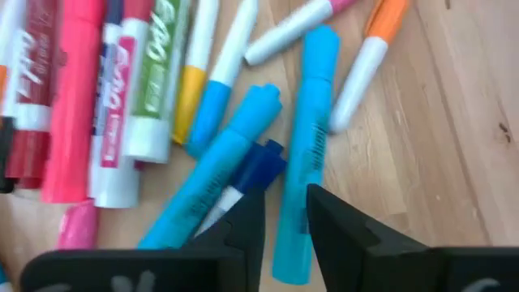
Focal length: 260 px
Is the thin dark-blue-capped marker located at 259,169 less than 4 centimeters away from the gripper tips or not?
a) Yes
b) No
a
